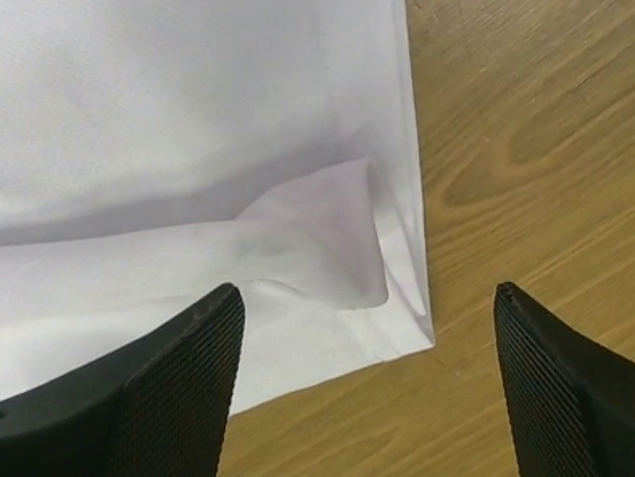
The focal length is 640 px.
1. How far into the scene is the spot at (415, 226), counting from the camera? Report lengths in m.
0.195 meters
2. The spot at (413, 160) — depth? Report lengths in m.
0.182 meters
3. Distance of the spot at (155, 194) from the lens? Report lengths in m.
0.184 meters
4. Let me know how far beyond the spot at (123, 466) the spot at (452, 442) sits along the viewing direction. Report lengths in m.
0.169 meters
